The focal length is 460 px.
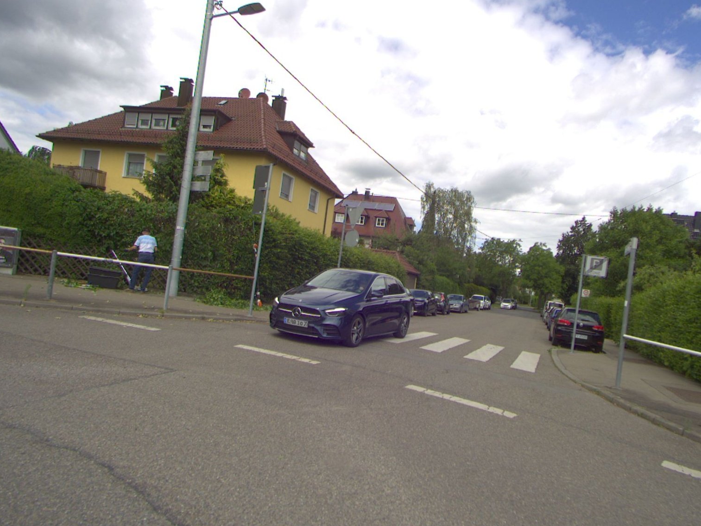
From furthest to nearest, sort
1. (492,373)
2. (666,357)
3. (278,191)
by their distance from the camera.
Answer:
(278,191) > (666,357) > (492,373)

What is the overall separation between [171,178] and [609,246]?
3515 cm

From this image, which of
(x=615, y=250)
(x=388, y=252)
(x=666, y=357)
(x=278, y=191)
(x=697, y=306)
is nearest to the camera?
(x=697, y=306)

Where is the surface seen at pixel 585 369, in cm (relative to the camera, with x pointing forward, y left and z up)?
(1027, -546, -239)

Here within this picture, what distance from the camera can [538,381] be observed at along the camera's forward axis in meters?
8.12

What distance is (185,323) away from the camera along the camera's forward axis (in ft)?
30.5

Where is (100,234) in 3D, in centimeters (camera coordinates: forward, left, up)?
(1295, 680, 73)

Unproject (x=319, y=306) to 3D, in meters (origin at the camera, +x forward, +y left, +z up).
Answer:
(8.54, 0.57, -0.79)

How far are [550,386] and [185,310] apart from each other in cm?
783

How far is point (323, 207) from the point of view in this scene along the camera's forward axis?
32.7m

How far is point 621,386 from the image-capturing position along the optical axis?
8.10 meters

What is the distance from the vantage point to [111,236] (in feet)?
42.3

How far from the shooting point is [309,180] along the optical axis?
1185 inches

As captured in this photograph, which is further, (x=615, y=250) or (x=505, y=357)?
(x=615, y=250)

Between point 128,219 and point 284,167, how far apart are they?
14815 millimetres

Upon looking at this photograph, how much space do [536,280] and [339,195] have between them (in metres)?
51.5

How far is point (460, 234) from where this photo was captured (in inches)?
2300

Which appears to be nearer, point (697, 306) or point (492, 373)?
point (492, 373)

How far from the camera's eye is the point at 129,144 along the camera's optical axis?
90.7ft

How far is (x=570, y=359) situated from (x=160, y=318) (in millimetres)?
10195

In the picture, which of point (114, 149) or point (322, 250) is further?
point (114, 149)

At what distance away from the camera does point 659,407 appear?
665 cm

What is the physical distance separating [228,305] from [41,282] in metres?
4.35
